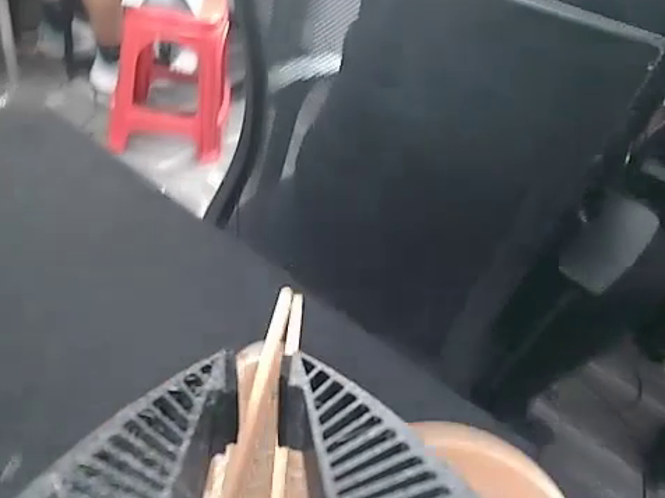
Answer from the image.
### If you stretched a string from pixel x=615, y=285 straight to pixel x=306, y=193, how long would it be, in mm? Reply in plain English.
I get 395 mm.

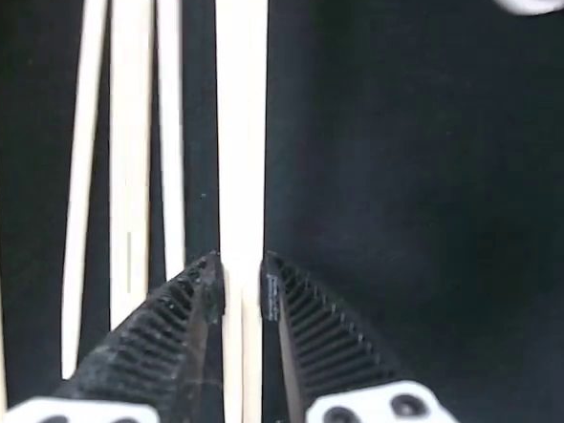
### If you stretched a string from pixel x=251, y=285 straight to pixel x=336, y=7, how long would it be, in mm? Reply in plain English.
I get 108 mm.

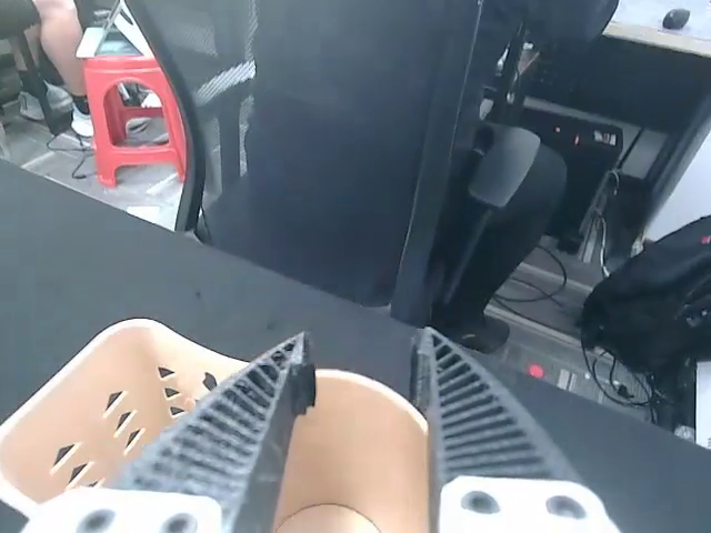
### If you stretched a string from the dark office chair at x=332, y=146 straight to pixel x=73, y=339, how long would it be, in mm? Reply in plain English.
I get 370 mm.

